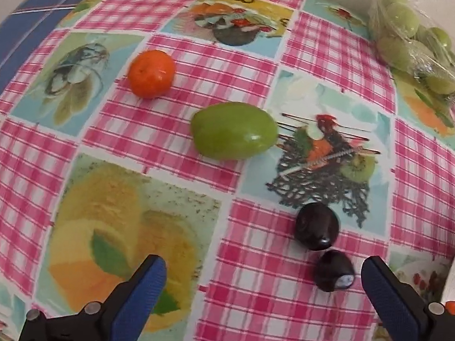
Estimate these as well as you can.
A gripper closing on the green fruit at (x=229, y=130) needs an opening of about 0.03 m.
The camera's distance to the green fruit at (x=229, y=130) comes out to 0.13 m.
